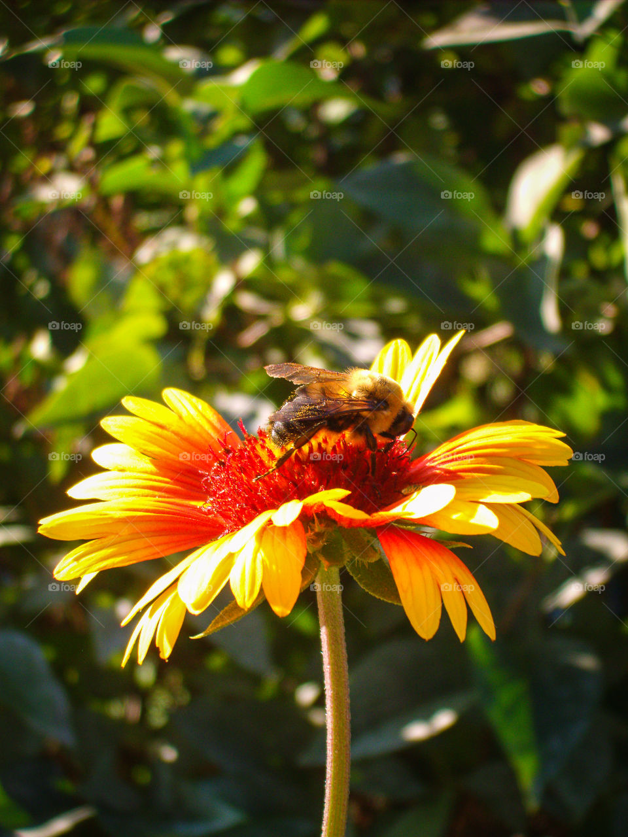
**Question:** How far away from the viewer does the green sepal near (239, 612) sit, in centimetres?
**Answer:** 12.2

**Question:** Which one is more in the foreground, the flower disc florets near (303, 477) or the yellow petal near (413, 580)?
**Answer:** yellow petal

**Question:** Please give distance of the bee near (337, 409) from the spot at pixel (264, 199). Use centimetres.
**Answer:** 9.3

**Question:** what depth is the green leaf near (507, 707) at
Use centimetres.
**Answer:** 18.1

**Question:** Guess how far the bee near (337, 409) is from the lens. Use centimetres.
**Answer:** 13.6

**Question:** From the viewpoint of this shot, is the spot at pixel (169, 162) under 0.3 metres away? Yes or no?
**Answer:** yes

